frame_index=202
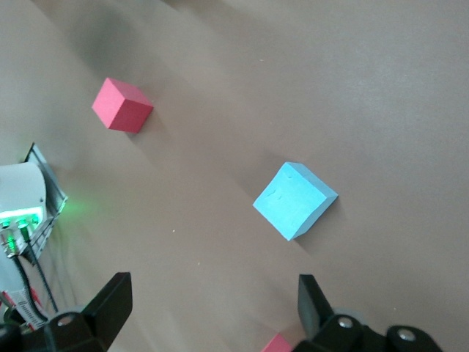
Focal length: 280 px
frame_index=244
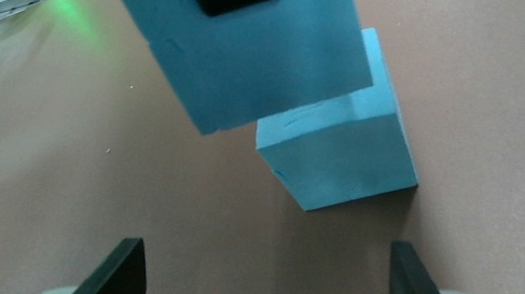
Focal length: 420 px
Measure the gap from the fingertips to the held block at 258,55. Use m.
0.080m
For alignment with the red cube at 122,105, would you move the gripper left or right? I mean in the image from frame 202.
left
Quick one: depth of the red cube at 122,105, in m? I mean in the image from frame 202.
0.442m
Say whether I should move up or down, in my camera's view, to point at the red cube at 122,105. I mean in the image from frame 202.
up
